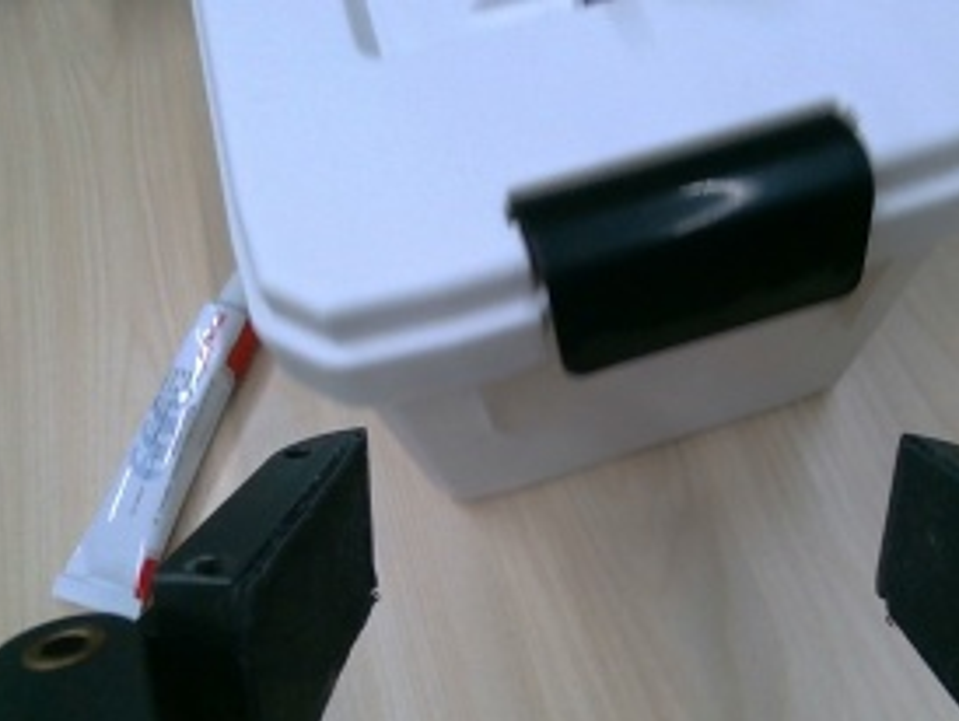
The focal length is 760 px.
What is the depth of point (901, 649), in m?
0.249
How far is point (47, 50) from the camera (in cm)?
38.3
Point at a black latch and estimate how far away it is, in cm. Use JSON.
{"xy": [684, 246], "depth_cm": 14.5}
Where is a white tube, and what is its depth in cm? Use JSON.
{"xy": [103, 582], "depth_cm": 26.4}
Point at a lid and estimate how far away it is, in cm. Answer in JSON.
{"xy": [411, 110], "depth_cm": 15.7}
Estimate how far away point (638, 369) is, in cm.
21.0
